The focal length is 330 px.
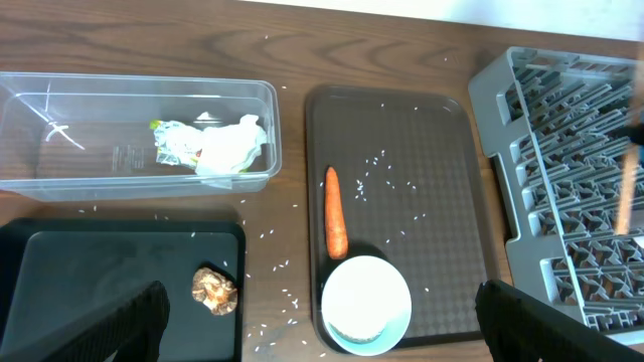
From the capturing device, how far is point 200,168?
1.470 feet

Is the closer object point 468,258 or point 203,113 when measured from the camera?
point 203,113

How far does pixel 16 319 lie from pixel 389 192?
1.636ft

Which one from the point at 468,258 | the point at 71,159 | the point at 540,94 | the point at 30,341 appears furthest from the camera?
the point at 540,94

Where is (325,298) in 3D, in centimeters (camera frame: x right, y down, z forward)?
(0.1, 14.5, 40.7)

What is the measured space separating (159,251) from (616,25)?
3.436 feet

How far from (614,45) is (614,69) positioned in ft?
0.743

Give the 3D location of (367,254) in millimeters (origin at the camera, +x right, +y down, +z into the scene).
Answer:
(64, 108, 482)

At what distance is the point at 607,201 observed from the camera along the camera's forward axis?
1.962ft

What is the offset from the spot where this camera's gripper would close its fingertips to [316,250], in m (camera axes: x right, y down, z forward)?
(-0.011, 0.065, 0.372)

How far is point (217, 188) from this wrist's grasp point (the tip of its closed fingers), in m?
0.379

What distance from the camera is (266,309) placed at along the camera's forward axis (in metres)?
0.432

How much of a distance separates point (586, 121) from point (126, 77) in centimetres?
80.4

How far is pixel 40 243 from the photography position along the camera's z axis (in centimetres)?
39.5

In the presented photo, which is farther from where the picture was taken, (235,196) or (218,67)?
(218,67)

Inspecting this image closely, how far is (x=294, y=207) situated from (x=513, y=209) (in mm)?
356

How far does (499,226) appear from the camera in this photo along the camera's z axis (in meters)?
0.550

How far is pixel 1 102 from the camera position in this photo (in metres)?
0.367

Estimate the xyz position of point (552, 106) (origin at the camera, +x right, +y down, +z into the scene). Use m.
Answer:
(0.452, -0.150, 0.641)

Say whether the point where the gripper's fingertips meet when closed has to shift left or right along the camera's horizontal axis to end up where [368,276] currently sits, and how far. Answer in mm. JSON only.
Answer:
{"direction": "right", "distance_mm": 61}

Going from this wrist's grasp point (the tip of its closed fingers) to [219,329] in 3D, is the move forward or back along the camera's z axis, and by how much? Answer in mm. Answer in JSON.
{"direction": "forward", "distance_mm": 315}

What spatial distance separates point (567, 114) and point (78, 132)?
84.8 cm

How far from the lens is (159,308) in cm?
9.1

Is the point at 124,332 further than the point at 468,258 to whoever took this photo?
No

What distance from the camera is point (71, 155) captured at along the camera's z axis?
434mm

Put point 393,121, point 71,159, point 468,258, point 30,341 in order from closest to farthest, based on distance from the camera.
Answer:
point 30,341
point 71,159
point 468,258
point 393,121

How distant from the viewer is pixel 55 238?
1.314 feet
